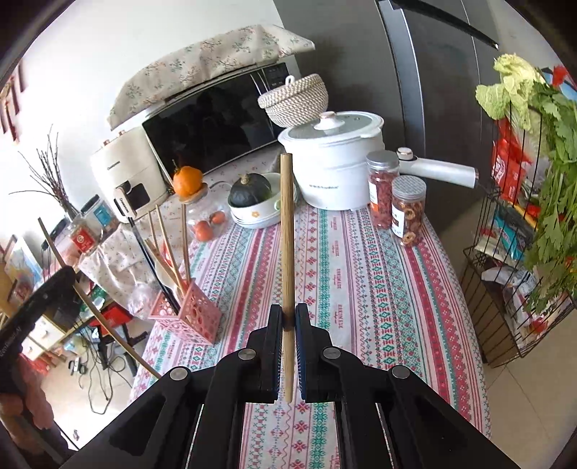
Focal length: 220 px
Please tell me whether point [457, 383] or point [404, 242] is farther from the camera.
[A] point [404, 242] [B] point [457, 383]
=> A
Next: point [379, 289] or point [185, 148], which is closer to the camera?
[A] point [379, 289] [B] point [185, 148]
=> A
Is point [302, 72] in front of point [295, 410], as seen from the camera?
[A] Yes [B] No
=> B
What's the camera depth reading for point [333, 319]?
[A] 31.8 cm [B] 18.0 cm
=> A
Please give distance of point [404, 242] from point [295, 410].
[A] 341.2 cm [B] 71.2 cm [C] 32.5 cm [D] 155.9 cm
=> C
So how far is point [457, 383] from point [302, 72]?
[A] 97.1 cm [B] 206.2 cm
=> A
How far apart are point [185, 148] and point [379, 289] in real space, point to point?
[A] 32.9 cm [B] 59.3 cm
=> B
